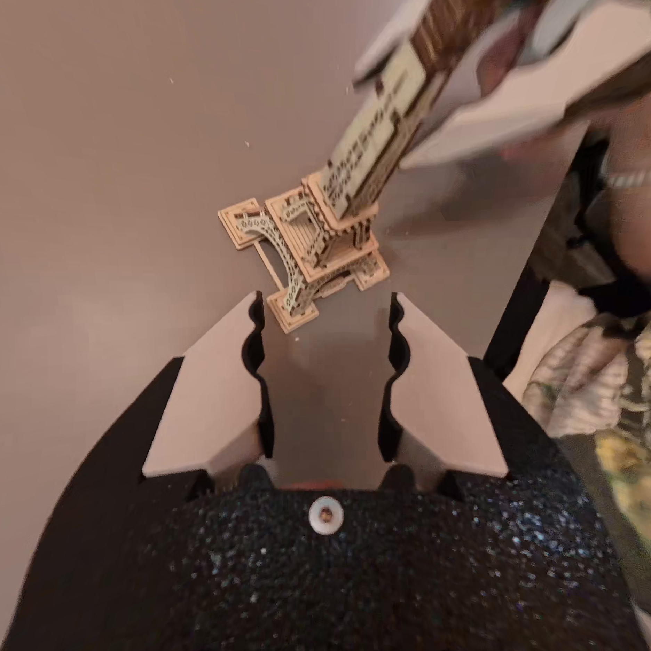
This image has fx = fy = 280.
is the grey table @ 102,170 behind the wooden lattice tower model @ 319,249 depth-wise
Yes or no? Yes
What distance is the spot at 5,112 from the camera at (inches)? 5.7 in
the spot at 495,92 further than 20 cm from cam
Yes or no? No
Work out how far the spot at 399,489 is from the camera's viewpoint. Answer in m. 0.057 m
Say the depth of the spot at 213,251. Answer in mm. 169 mm
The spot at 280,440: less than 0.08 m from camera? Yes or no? No
